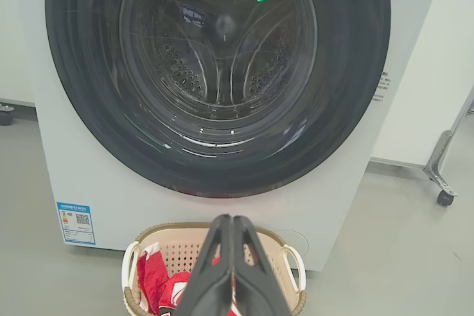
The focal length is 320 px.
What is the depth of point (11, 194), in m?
0.761
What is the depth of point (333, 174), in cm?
59.0
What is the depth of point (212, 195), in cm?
60.2
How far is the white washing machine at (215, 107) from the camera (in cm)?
55.3
